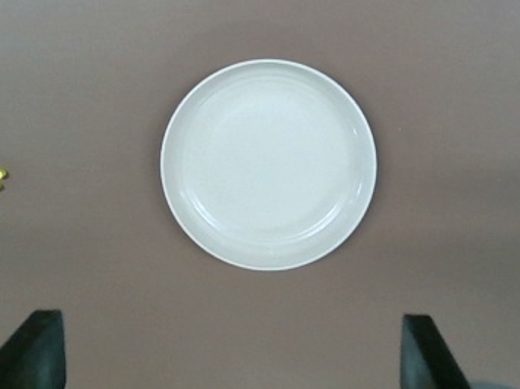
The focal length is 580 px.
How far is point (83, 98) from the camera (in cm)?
54.8
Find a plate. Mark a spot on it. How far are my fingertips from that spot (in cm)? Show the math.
Where the fingertips would meet: pixel (237, 327), depth ≈ 16.4 cm
Plate: pixel (266, 156), depth ≈ 54.5 cm
Forward = object depth - fingertip depth = 54.5 - 16.4 = 38.1 cm
Right of the fingertips ≈ 0.2 cm
Down from the fingertips ≈ -2.3 cm
Total distance = sqrt(forward^2 + right^2 + down^2) = sqrt(38.1^2 + 0.2^2 + (-2.3)^2) = 38.2 cm
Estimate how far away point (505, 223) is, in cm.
55.2
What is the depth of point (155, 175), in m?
0.556
